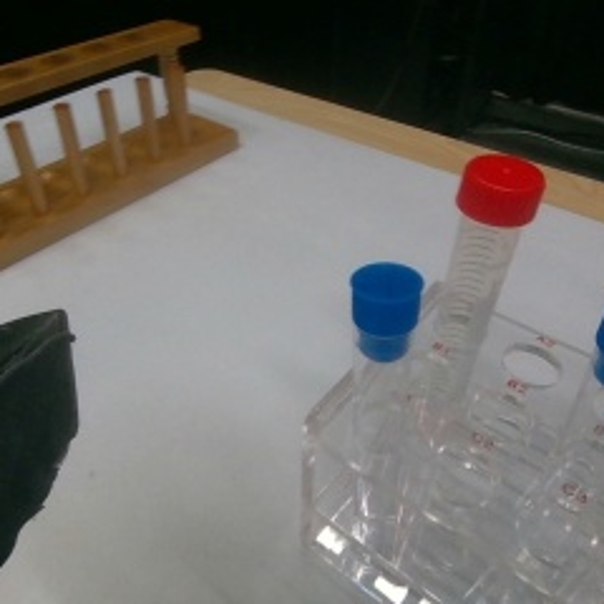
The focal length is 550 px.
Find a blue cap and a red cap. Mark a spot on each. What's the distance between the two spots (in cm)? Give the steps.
Blue cap: at (386, 283), depth: about 12.4 cm
Red cap: at (502, 190), depth: about 13.6 cm
Offset across the image: about 3.9 cm
Depth offset = 13.6 - 12.4 = 1.2 cm
Straight-line distance = sqrt(offset across the image^2 + depth offset^2) = sqrt(3.9^2 + 1.2^2) = 4.1 cm
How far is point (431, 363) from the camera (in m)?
0.167
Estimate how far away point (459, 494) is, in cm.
13.7
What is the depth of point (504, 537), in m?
0.129
